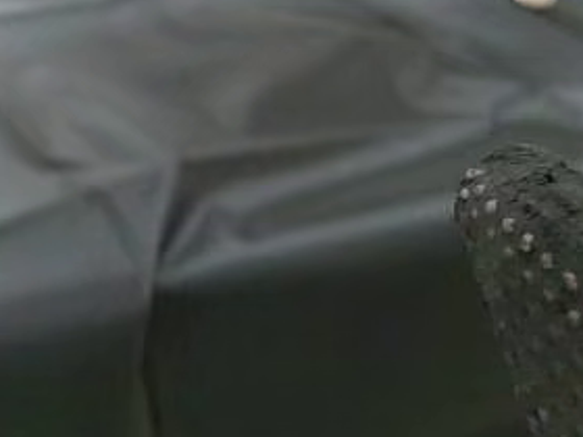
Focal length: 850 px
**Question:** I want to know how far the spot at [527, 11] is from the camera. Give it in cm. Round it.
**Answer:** 49 cm.

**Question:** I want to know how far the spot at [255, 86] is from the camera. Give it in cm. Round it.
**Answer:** 37 cm.

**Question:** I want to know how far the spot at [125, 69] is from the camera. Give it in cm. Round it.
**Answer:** 37 cm.

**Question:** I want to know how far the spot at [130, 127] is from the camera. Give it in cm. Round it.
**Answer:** 33 cm.

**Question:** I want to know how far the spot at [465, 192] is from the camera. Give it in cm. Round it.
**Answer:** 11 cm.

